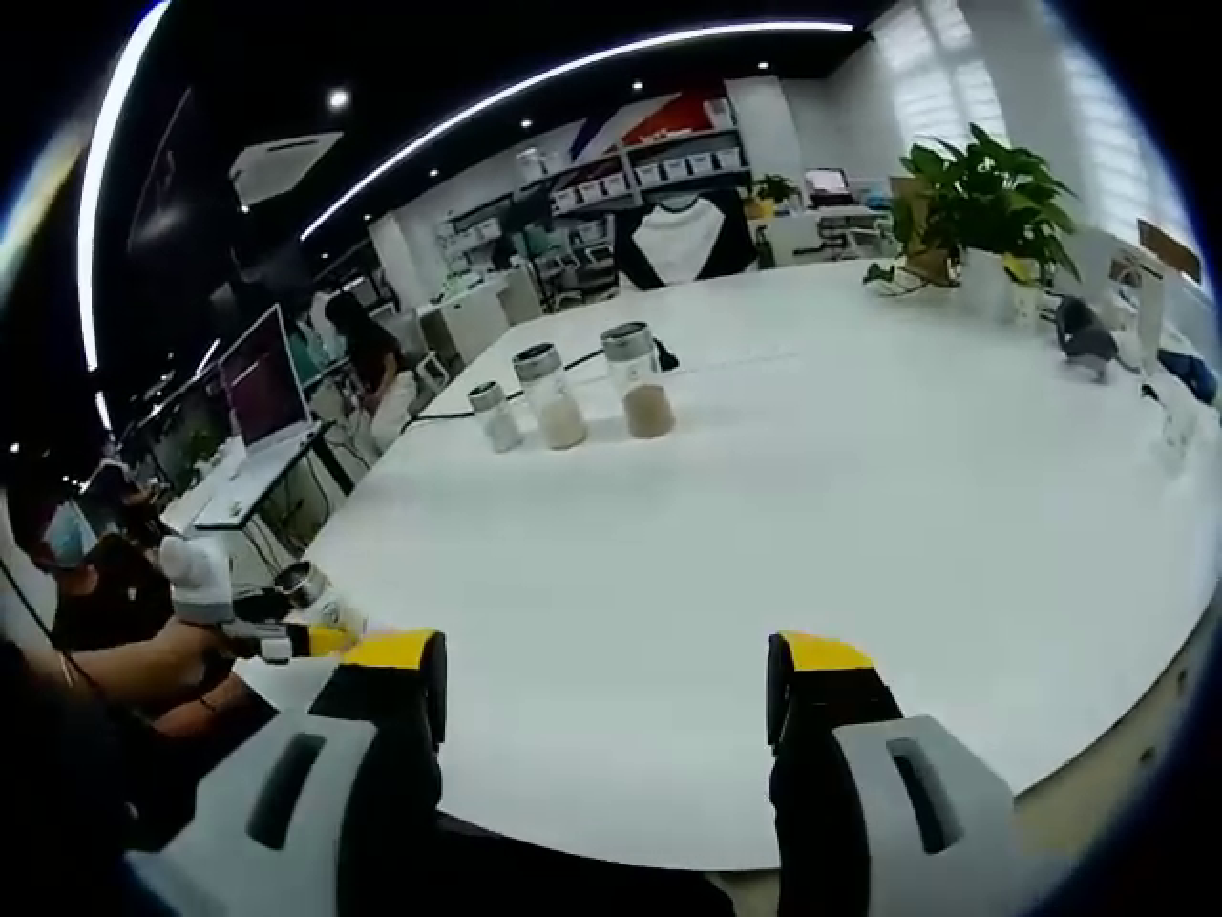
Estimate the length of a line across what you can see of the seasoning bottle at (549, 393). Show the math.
True span: about 12.6 cm
Opposite edges: (531, 349), (571, 446)
Apparent span = sqrt((571 - 531)^2 + (446 - 349)^2) = 105 px
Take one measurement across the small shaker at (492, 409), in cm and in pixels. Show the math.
True span: about 9.5 cm
Opposite edges: (480, 384), (512, 447)
Apparent span = sqrt((512 - 480)^2 + (447 - 384)^2) = 71 px
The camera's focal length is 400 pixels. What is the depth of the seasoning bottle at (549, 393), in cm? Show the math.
Distance = focal length * true span / apparent span = 400 * 12.6 / 105 = 48.0 cm
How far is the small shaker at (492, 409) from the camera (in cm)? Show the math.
Distance = focal length * true span / apparent span = 400 * 9.5 / 71 = 53.5 cm
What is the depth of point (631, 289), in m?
1.224
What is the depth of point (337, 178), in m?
2.996
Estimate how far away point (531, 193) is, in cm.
310.9
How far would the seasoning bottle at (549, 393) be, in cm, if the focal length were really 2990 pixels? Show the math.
Distance = focal length * true span / apparent span = 2990 * 12.6 / 105 = 358.8 cm
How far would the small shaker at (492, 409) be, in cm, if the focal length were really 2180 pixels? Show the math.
Distance = focal length * true span / apparent span = 2180 * 9.5 / 71 = 291.7 cm
